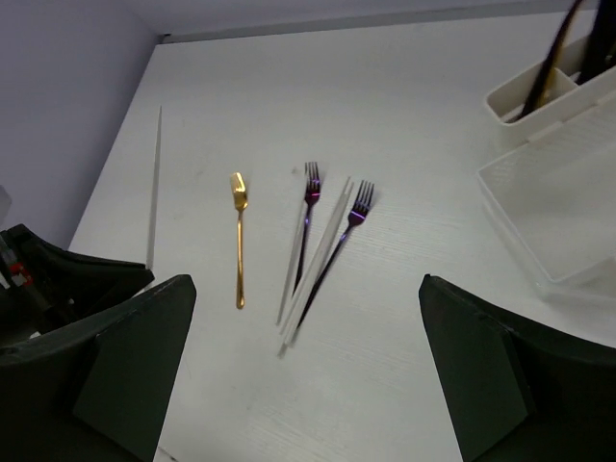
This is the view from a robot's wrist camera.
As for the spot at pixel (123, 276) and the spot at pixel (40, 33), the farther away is the spot at pixel (40, 33).
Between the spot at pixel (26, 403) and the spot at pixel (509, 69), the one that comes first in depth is the spot at pixel (26, 403).
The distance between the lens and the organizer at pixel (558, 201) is 0.40 meters.
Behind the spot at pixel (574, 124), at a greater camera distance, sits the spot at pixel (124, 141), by 0.47 meters.
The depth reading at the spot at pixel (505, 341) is 0.08 meters.
